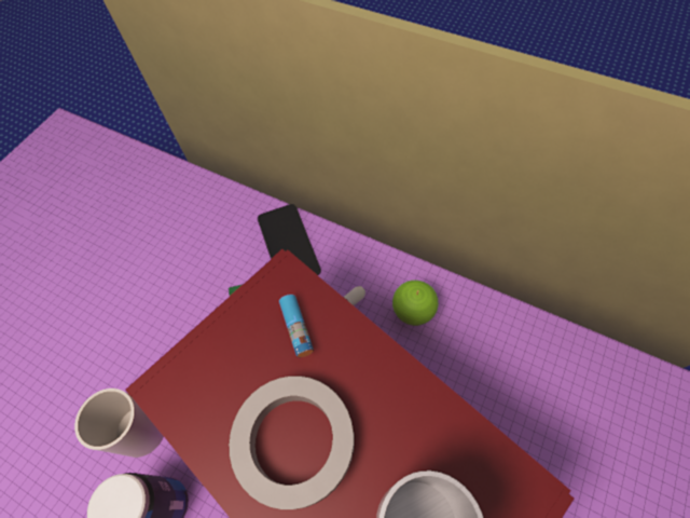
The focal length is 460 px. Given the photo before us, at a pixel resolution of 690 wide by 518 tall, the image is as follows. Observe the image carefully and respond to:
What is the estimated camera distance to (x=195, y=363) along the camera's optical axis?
1.553 feet

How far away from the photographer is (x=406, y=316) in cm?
66.6

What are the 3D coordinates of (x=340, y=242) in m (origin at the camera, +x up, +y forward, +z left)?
(0.029, 0.784, 0.008)

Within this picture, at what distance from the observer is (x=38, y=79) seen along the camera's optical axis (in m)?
2.113

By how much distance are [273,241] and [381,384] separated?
0.396 metres

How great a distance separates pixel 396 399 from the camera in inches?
17.59

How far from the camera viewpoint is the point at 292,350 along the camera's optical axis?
0.475 m

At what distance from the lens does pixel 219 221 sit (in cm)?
81.6

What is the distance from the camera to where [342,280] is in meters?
0.750

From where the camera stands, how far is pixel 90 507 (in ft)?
1.595

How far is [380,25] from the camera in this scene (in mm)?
705

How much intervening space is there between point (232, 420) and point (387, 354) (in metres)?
0.167

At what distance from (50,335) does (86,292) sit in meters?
0.083

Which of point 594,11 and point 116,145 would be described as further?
point 594,11

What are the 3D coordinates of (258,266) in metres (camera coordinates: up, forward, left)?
(-0.012, 0.769, 0.147)

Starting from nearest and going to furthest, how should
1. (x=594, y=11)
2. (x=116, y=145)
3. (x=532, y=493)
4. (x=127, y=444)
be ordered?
(x=532, y=493), (x=127, y=444), (x=116, y=145), (x=594, y=11)

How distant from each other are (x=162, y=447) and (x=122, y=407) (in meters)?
0.079

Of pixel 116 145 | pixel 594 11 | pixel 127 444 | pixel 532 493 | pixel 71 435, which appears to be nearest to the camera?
pixel 532 493

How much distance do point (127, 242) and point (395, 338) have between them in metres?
0.496

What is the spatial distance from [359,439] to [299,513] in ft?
0.267

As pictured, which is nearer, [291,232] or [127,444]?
[127,444]

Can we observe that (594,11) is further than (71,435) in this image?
Yes

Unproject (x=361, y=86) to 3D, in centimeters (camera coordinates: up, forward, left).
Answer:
(31.3, 82.8, -3.0)
